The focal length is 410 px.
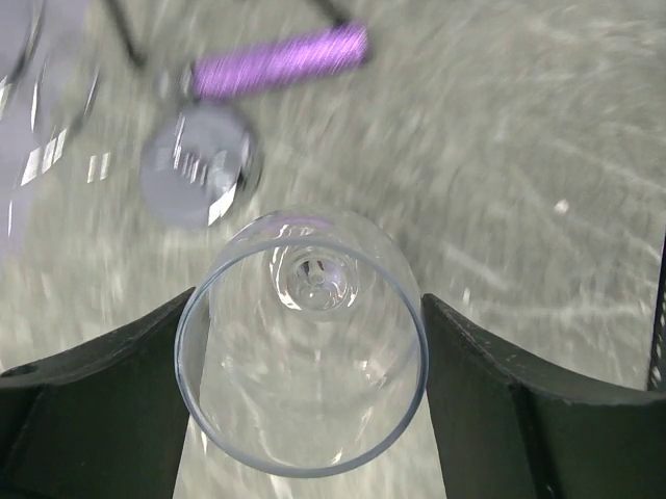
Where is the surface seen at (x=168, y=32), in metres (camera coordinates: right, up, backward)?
(-0.207, 0.278, -0.511)

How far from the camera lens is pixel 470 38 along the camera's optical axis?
0.38 m

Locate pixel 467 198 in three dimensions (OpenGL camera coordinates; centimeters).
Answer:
(12.0, 4.8, -35.7)

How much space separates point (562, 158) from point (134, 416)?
1.191 feet

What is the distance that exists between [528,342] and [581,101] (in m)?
0.21

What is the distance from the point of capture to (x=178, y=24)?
508 mm

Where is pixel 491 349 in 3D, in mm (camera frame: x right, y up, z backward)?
(36, -22, -91)

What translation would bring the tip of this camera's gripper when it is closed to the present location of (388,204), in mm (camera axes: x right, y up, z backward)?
(59, 62, -229)

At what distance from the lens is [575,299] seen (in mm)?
317

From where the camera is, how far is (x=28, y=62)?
1.713 feet

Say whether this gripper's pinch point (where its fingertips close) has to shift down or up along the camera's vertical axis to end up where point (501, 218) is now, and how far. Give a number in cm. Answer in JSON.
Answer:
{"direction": "up", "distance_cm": 4.6}

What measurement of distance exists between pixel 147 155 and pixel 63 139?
0.16m

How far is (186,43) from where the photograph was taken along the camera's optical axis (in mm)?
498

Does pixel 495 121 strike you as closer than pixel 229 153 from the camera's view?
Yes

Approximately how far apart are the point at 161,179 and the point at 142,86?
0.15m

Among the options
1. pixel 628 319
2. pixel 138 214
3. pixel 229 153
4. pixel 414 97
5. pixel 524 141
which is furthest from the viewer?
pixel 138 214

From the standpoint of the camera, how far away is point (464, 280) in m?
0.34

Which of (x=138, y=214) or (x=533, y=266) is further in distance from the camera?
(x=138, y=214)

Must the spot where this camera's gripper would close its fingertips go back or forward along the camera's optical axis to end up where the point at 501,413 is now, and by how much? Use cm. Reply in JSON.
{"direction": "back", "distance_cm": 7.5}

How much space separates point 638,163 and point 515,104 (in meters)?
0.11

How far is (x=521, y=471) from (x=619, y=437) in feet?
0.08

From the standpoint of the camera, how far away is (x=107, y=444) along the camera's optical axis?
0.260 feet

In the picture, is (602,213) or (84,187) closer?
(602,213)

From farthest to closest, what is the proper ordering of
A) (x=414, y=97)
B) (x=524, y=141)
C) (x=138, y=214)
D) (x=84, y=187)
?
(x=84, y=187) → (x=138, y=214) → (x=414, y=97) → (x=524, y=141)

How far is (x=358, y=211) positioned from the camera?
1.274 feet

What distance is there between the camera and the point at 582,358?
12.14 inches

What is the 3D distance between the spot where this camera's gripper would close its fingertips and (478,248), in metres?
0.24
